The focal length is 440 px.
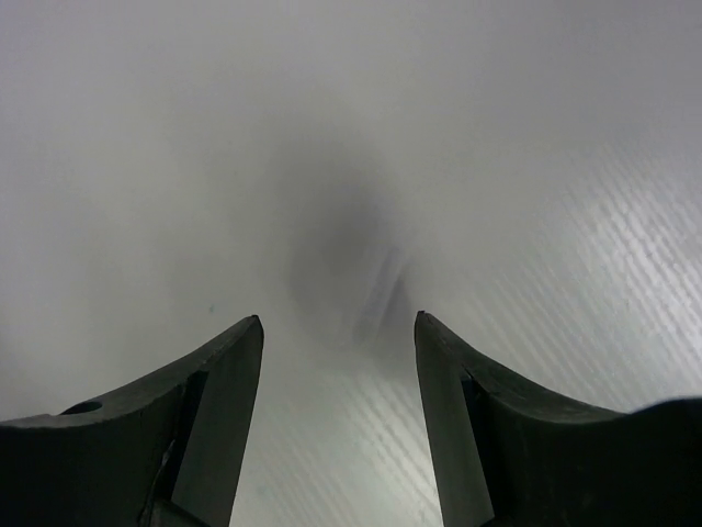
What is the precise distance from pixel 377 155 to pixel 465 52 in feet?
0.147

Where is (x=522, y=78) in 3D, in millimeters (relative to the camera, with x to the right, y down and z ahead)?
(56, -62, 142)

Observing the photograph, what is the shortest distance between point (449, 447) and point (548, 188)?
0.304ft

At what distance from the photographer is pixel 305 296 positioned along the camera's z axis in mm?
172

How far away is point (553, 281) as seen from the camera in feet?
0.483

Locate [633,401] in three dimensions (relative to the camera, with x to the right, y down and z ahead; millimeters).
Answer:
(95, 46, 145)

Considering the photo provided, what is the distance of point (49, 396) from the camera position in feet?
0.712

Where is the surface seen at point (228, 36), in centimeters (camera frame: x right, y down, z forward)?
(-4.8, -8.9, 16.7)

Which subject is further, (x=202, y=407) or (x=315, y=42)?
(x=315, y=42)

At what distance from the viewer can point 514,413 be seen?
0.207 ft

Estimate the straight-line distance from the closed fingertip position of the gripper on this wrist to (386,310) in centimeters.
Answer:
2.3

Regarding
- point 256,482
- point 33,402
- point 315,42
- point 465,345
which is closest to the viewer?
point 465,345

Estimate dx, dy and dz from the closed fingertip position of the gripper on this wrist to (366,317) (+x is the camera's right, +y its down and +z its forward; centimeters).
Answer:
(1.0, 0.0, 1.8)

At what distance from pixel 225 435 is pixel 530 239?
4.44 inches

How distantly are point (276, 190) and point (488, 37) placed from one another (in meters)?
0.092

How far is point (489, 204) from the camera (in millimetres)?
150

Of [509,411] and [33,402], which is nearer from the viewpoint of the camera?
[509,411]

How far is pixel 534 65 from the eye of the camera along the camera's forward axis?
5.52 inches

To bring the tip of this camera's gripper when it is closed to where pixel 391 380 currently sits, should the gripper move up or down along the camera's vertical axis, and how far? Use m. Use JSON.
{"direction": "down", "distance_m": 0.025}

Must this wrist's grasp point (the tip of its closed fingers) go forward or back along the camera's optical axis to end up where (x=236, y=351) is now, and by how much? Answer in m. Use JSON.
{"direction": "back", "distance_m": 0.034}

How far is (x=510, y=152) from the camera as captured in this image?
14.6 centimetres

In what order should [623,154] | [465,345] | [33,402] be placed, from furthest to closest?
[33,402] → [623,154] → [465,345]

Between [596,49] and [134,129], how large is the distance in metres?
0.177

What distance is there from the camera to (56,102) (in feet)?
0.631

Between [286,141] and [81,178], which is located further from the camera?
[81,178]

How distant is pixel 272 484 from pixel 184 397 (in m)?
0.127

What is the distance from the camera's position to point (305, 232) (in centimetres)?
16.9
